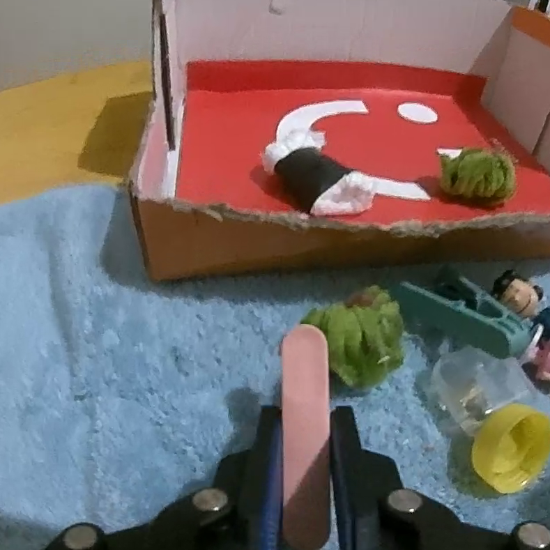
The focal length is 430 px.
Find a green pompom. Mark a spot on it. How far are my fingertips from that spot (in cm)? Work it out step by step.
Where the fingertips would meet: at (305, 422), depth ≈ 13.1 cm
Green pompom: at (362, 341), depth ≈ 14.0 cm
Ahead = object depth − fingertip depth = 14.0 − 13.1 = 0.9 cm
Right of the fingertips ≈ 1.9 cm
Down from the fingertips ≈ -2.5 cm
Total distance = √(ahead² + right² + down²) = √(0.9² + 1.9² + (-2.5)²) = 3.3 cm
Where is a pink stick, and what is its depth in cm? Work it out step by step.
Position in the image: (304, 407)
Edge pixels: (283, 438), (328, 437)
Apparent size = √((328 − 283)² + (438 − 437)²) = 45 px
True size ≈ 1.2 cm
Distance = focal length × true size / apparent size = 430 × 1.2 / 45 = 11.5 cm
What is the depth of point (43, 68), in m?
0.94
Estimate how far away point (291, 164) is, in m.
0.20
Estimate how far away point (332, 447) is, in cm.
10.3
